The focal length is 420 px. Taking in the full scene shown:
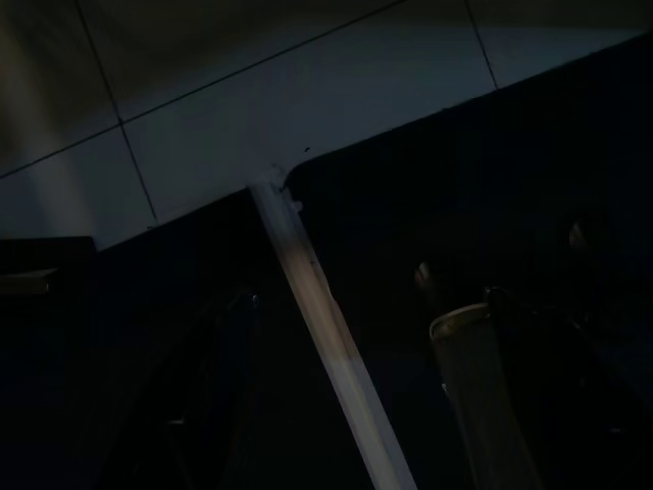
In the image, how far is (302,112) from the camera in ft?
2.212

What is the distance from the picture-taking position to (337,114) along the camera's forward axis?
667mm

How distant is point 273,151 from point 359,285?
260 millimetres

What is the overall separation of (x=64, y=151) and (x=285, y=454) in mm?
656

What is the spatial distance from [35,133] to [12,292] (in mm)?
284

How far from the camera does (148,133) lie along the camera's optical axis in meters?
0.710

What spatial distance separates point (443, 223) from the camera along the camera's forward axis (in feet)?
2.145

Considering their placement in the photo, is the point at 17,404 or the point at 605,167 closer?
the point at 605,167

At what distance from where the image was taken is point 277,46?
0.677 m

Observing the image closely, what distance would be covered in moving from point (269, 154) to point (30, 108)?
45.0 centimetres

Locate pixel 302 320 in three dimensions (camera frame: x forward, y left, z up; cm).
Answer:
(68.9, 4.7, -12.8)

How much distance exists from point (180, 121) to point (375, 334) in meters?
0.484

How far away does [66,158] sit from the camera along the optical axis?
731 mm

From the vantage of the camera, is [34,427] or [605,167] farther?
[34,427]

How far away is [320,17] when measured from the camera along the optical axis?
2.187 ft

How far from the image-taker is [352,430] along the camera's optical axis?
69.0 centimetres

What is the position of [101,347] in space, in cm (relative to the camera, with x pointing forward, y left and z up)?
(73.1, 40.8, -18.6)

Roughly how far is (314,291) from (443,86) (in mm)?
384

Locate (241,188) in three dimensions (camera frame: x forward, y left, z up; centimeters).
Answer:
(69.1, 14.9, 9.1)

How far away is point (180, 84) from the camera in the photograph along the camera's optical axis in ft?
2.295
